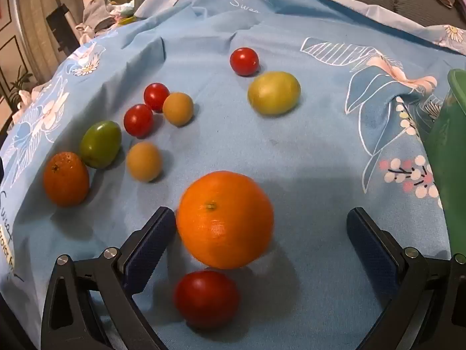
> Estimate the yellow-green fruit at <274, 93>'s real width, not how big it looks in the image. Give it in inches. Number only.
1.7
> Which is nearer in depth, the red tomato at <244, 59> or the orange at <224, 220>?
orange
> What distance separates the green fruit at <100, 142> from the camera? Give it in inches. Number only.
4.5
